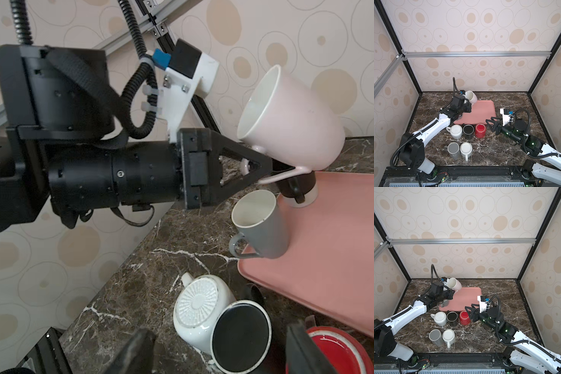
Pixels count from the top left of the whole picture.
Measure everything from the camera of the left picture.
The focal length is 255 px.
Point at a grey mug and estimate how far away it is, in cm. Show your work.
Pixel: (261, 224)
Edge pixels: (233, 223), (285, 224)
Size in the image = sqrt((285 - 233)^2 + (224 - 223)^2) = 52 px
Physical size ≈ 8.6 cm
Distance from the camera = focal length * physical size / size in the image = 255 * 8.6 / 52 = 42.2 cm
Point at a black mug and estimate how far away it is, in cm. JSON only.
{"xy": [301, 189], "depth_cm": 44.9}
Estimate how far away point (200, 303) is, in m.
0.367
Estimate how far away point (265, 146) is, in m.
0.265
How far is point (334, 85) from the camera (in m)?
0.583
